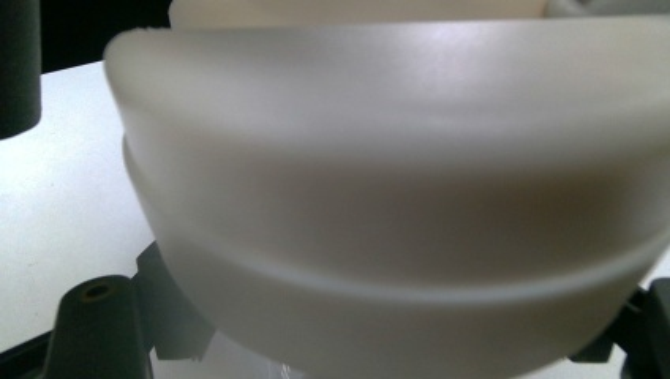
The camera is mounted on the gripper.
Operator: Along the viewing direction, how far away is the spot at pixel x=67, y=212? Answer in a sentence.
Robot: It's 18.3 centimetres away.
Operator: Which is further off, the spot at pixel x=94, y=95 or the spot at pixel x=127, y=204? Answer in a sentence.
Robot: The spot at pixel x=94, y=95, it's more distant.
Operator: Compute the norm of the vector from the white table at x=62, y=196 to the spot at pixel x=41, y=253. Tell me briefly.
Robot: roughly 4.4 centimetres
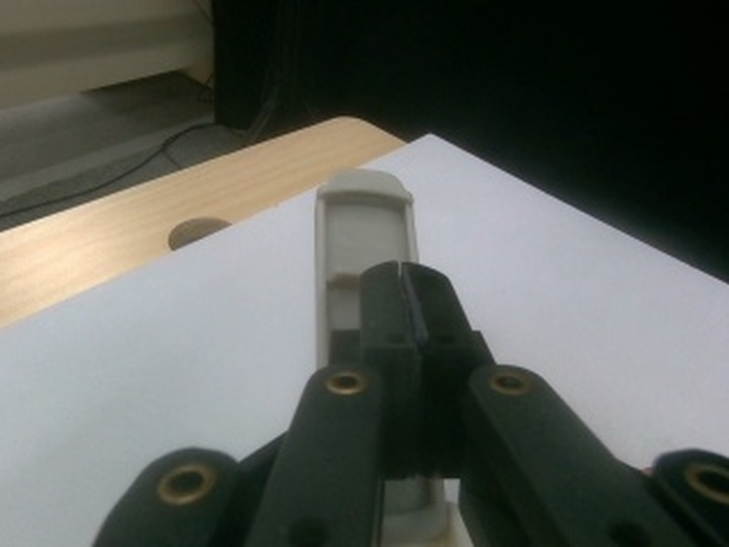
Operator: Along the viewing direction, how far away is the spot at pixel x=381, y=78? Answer in a sentence.
Robot: It's 103.9 centimetres away.
Operator: Which is further off, the spot at pixel x=140, y=90 or the spot at pixel x=477, y=306? Answer in a sentence.
Robot: The spot at pixel x=140, y=90, it's more distant.
Operator: Compute the norm of the vector from the spot at pixel x=160, y=142 to the spot at pixel x=242, y=290. Tell me briefly.
Robot: roughly 154.7 centimetres
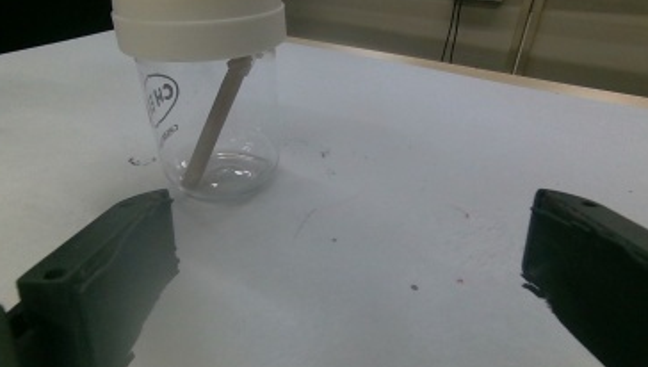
Operator: Along the viewing direction, how far away is the jar at x=205, y=86? Answer in a sentence.
Robot: It's 17.4 centimetres away.
Operator: Which is further off, the spot at pixel x=479, y=43 or the spot at pixel x=77, y=253? Answer in a sentence.
Robot: The spot at pixel x=479, y=43, it's more distant.
Operator: Compute the norm of the vector from the spot at pixel x=308, y=220 to the spot at pixel x=479, y=43. Tell me briefly.
Robot: roughly 140.6 centimetres
